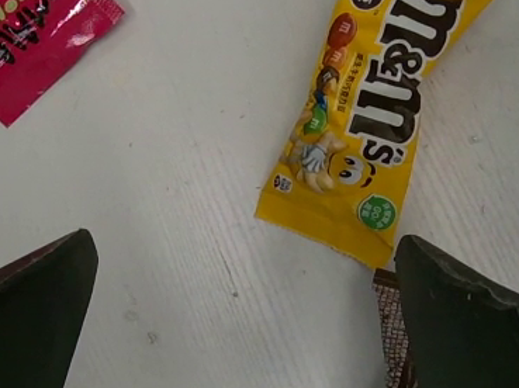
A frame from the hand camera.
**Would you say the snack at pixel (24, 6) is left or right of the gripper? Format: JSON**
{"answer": "left"}

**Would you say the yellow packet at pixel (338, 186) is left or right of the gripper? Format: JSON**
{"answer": "right"}

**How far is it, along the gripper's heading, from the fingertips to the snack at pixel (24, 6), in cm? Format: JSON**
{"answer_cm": 15.6}

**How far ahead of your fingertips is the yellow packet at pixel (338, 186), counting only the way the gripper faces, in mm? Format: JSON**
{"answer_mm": 67}

